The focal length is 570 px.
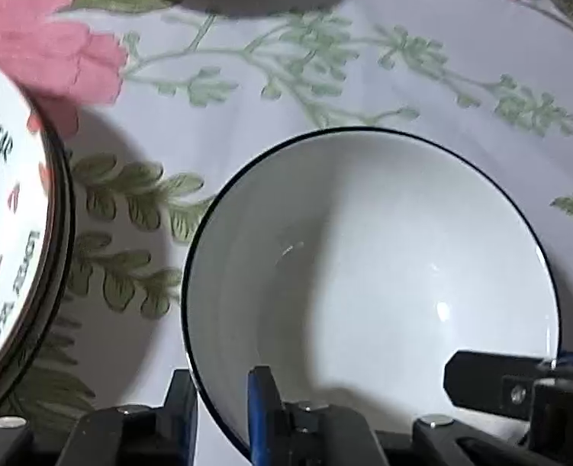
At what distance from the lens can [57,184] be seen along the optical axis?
19.4 centimetres

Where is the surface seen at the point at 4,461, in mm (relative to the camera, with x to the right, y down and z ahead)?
(-44, 37, 78)

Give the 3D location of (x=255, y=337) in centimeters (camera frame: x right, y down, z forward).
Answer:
(-1.0, 3.4, 18.3)

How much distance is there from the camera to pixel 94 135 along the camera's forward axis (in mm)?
262

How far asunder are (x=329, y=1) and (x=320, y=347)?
22.4 centimetres

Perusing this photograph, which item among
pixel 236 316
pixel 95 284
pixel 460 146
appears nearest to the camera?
pixel 236 316

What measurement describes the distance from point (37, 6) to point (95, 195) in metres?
0.14

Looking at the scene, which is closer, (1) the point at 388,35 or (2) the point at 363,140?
(2) the point at 363,140

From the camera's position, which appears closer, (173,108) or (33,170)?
(33,170)

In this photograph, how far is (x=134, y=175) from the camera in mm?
255

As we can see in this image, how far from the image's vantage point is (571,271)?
26.9cm

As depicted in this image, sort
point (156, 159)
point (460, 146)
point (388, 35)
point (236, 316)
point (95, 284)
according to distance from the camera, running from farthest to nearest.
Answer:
point (388, 35), point (460, 146), point (156, 159), point (95, 284), point (236, 316)

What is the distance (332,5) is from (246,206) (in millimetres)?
195

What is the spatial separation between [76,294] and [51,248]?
43 mm

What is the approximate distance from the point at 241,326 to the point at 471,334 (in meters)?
0.08

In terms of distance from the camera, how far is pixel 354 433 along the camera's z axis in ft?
0.31

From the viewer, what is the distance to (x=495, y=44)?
336mm

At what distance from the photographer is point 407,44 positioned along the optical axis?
1.052 ft

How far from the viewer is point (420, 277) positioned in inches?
7.94

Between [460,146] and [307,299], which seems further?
[460,146]

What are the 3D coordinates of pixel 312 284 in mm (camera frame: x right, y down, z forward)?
(9, 18, 199)

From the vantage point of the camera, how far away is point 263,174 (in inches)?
7.32

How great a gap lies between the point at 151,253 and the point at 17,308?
0.248 ft
